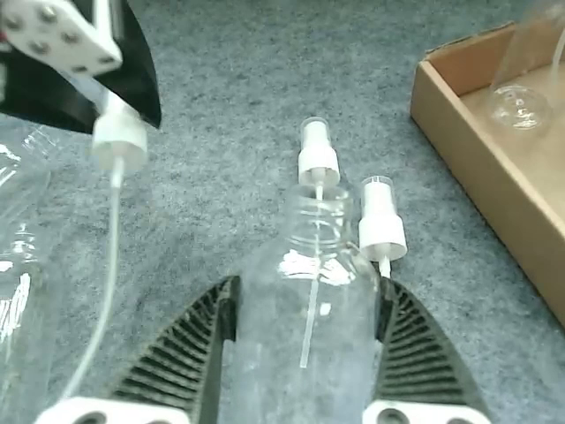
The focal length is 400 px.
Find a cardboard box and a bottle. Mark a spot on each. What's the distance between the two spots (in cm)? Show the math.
Cardboard box: pixel (510, 174), depth ≈ 17.5 cm
Bottle: pixel (305, 348), depth ≈ 10.6 cm
Offset across the image ≈ 10.6 cm
Depth offset = 17.5 − 10.6 = 6.9 cm
Distance = √(offset across the image² + depth offset²) = √(10.6² + 6.9²) = 12.6 cm
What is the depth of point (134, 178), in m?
0.245
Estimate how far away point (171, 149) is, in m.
0.253
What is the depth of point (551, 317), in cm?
18.4
